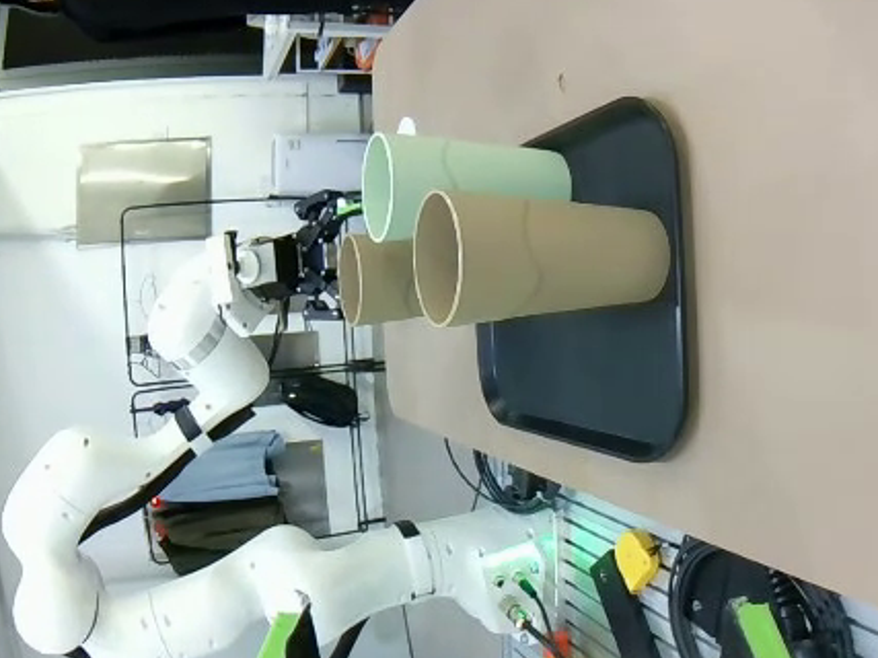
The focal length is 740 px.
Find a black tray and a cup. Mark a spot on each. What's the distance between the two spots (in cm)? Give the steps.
Black tray: pixel (595, 377), depth ≈ 60.2 cm
Cup: pixel (404, 165), depth ≈ 52.2 cm
Gap across the image ≈ 21.2 cm
Depth gap = 60.2 - 52.2 = 8.0 cm
Distance = √(gap across the image² + depth gap²) = √(21.2² + 8.0²) = 22.7 cm
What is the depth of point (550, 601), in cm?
99.4
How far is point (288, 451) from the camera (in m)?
4.262
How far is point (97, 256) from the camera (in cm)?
375.8
